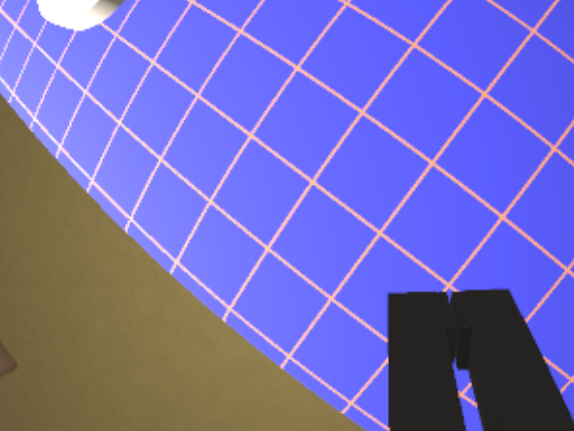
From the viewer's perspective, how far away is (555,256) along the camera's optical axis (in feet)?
0.534

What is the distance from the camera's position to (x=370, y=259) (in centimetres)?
19.2

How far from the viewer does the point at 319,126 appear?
0.197 metres

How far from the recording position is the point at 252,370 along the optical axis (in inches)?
45.34

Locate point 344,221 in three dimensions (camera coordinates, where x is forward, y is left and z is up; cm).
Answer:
(19.5, -2.6, -0.3)

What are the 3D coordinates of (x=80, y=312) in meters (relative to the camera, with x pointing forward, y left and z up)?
(1.377, 0.721, -0.305)

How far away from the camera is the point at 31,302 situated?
1.480 metres

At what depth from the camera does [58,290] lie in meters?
1.410

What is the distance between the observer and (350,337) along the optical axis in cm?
19.8

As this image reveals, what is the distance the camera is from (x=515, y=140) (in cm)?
16.6

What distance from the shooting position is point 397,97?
184mm

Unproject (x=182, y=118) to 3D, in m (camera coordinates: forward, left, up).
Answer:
(0.222, 0.055, 0.050)
